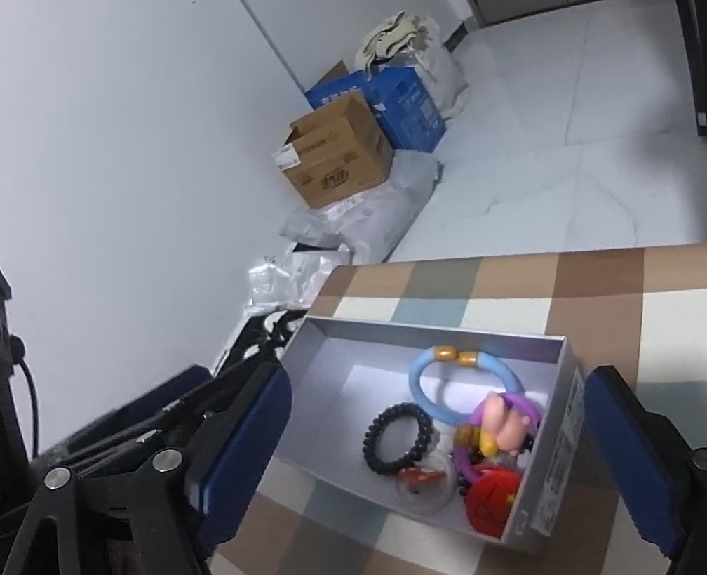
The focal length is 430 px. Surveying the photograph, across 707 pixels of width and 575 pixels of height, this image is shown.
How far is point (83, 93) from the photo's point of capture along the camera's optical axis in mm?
813

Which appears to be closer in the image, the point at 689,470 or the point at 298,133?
the point at 689,470

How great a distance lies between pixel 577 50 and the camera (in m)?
1.34

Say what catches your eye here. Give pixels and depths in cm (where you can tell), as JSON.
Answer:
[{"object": "cardboard box", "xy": [337, 161], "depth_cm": 112.3}, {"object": "clear ring", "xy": [425, 488]}, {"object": "shallow grey box", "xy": [558, 439], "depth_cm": 17.0}, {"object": "black coiled bracelet", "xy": [400, 435]}]

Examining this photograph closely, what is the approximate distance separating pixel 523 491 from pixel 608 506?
67mm

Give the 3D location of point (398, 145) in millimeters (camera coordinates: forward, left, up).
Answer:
(1270, -130, 432)

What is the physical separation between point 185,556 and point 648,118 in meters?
1.26

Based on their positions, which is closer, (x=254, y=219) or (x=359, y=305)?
(x=359, y=305)

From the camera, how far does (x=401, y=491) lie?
0.751 feet

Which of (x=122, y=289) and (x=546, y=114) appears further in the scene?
(x=546, y=114)

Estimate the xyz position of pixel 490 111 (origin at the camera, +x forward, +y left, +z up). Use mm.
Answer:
(1358, -461, 609)

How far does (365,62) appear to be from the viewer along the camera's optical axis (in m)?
1.32

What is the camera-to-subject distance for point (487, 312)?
0.29 m

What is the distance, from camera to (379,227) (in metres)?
1.09

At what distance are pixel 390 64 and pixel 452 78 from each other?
0.961 feet

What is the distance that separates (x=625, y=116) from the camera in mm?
950

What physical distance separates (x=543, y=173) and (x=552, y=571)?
1.03 m

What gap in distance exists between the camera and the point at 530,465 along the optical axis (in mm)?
148
